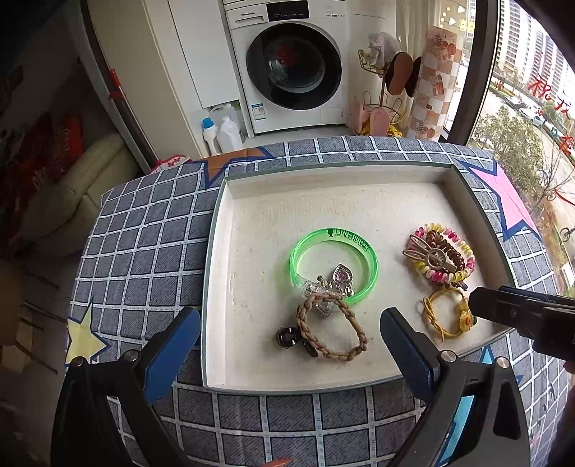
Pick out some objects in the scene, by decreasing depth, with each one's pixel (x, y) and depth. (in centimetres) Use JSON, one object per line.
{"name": "white plastic bottle", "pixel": [229, 138], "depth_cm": 106.5}
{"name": "white plastic bottle", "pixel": [210, 130], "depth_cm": 104.2}
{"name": "green plastic bracelet", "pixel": [346, 236], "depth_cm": 20.3}
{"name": "white shallow tray", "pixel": [249, 294], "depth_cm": 19.6}
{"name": "pink and yellow beaded bracelet", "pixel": [437, 236], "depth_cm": 18.5}
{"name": "black hair clip", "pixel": [286, 337], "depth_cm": 16.1}
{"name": "yellow hair tie", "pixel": [467, 320], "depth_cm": 14.4}

